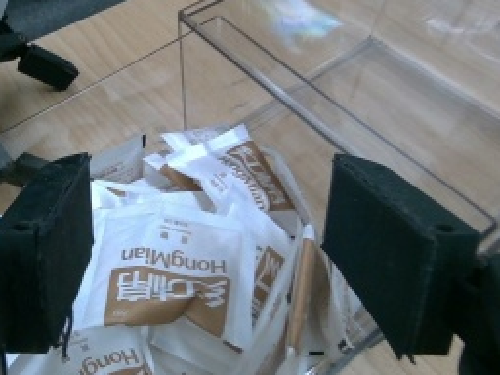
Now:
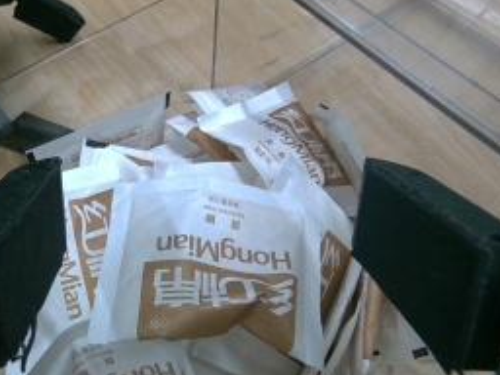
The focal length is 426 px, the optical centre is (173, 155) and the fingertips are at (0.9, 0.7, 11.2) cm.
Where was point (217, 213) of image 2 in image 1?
[170, 231]
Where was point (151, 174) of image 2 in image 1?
[124, 202]
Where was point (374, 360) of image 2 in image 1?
[300, 350]
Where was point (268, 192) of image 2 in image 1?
[214, 215]
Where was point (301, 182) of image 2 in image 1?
[243, 207]
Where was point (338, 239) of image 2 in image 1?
[274, 252]
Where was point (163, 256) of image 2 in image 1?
[126, 264]
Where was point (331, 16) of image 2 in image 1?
[264, 81]
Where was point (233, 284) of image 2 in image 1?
[178, 284]
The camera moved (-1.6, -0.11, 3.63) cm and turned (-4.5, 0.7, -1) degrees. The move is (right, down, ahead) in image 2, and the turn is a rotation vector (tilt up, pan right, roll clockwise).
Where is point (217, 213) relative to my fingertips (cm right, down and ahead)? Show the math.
Same point in image 1: (170, 231)
Lens distortion: small
Corrected for the turn = (170, 231) rotated by (4.5, -0.7, 1) degrees = (164, 197)
Shift in x = 164 - 217 = -53 px
Pixels from centre = 164 - 173 = -9 px
Depth = (focal length * move right - pixels from centre * move ahead) / shift = (426 * (-1.6) - (-9) * 3.63) / (-53) = (-681.6 - (-32.67)) / (-53) = -648.93 / (-53) = 12.2 cm
Right of the camera = (x - centre x) * depth / focal length = (217 - 173) * 12.2 / 426 = 1.3 cm
Down from the camera = (y - centre y) * depth / focal length = (213 - 155) * 12.2 / 426 = 1.7 cm
From the fingertips = (right, down, depth) - fingertips = (1.3, 1.7, 12.2) - (0.9, 0.7, 11.2) = (0.4, 1.0, 1.0) cm
Would closing now pinch that exact spot? maybe
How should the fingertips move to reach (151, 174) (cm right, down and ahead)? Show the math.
Same point in image 1: (124, 202)
Lens distortion: small
Corrected for the turn = (124, 202) rotated by (4.5, -0.7, 1) degrees = (118, 168)
Shift in x = 118 - 151 = -33 px
Pixels from centre = 118 - 173 = -55 px
Depth = (focal length * move right - pixels from centre * move ahead) / shift = (426 * (-1.6) - (-55) * 3.63) / (-33) = (-681.6 - (-199.65)) / (-33) = -481.95 / (-33) = 14.6 cm
Right of the camera = (x - centre x) * depth / focal length = (151 - 173) * 14.6 / 426 = -0.8 cm
Down from the camera = (y - centre y) * depth / focal length = (174 - 155) * 14.6 / 426 = 0.7 cm
From the fingertips = (right, down, depth) - fingertips = (-0.8, 0.7, 14.6) - (0.9, 0.7, 11.2) = (-1.7, 0.0, 3.4) cm
Would closing now pinch that exact spot? no
